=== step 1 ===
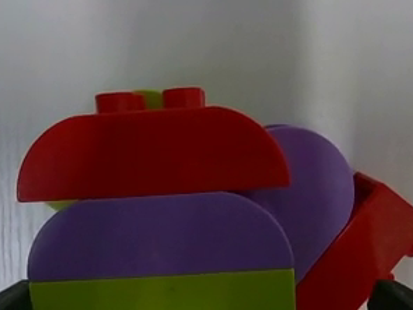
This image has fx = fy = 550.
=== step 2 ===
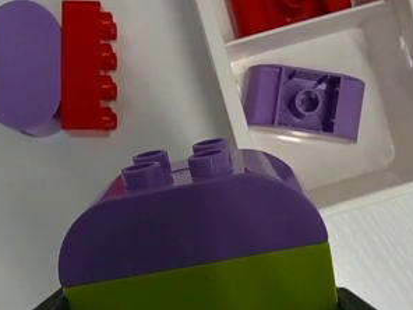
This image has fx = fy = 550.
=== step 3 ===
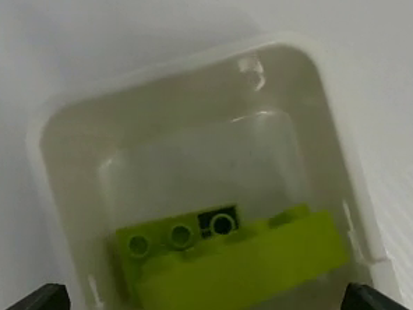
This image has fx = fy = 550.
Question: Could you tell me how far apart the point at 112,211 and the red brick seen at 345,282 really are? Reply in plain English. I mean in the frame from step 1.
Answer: About 7.3 cm, straight-line.

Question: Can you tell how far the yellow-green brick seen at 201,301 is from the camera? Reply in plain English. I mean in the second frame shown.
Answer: Somewhere near 12.5 cm.

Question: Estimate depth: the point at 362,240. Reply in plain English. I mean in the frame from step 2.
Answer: Estimated at 30.0 cm.

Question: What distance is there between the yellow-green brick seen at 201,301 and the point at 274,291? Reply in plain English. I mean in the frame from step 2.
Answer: The distance is about 1.7 cm.

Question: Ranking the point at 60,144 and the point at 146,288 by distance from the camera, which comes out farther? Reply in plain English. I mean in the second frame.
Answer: Looks like the point at 60,144.

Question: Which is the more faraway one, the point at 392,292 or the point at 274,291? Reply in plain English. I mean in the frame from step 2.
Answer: The point at 392,292, by depth.

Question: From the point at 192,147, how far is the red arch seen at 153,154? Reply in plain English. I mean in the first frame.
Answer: About 0.9 cm.

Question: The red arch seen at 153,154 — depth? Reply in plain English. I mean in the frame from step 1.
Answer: 12.5 cm.

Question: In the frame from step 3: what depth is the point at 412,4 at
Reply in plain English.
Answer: It's roughly 23.5 cm from the lens.

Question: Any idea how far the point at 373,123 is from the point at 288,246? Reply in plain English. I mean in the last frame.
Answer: approx 8.2 cm

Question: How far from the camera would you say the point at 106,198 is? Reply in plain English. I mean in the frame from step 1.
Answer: That's 12.6 cm.

